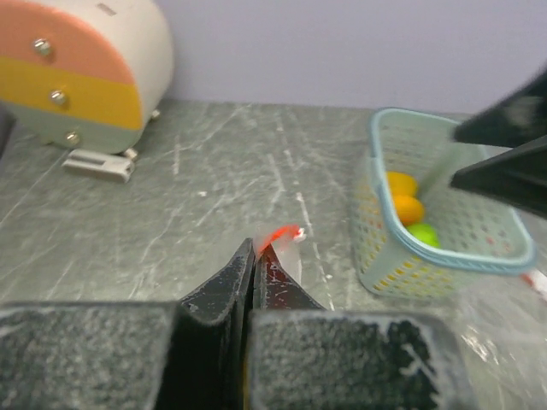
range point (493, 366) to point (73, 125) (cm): 74.6
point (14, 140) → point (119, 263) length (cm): 32.8
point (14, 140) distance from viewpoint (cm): 59.0
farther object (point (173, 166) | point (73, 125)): point (173, 166)
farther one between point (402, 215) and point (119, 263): point (402, 215)
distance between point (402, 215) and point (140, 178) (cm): 45.7
